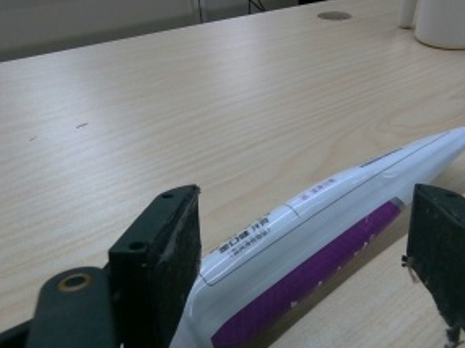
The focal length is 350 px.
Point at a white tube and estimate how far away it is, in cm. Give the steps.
Location: (265, 267)
Opposite edges: (274, 209), (328, 277)
Size in pixels = sqrt((328 - 274)^2 + (277 - 209)^2) = 87 px
Physical size ≈ 3.4 cm
Distance from the camera = focal length * physical size / size in pixels = 350 * 3.4 / 87 = 13.7 cm
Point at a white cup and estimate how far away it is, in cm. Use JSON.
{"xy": [454, 10], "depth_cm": 34.8}
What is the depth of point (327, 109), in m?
0.272
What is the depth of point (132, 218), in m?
0.182
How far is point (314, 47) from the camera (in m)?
0.386
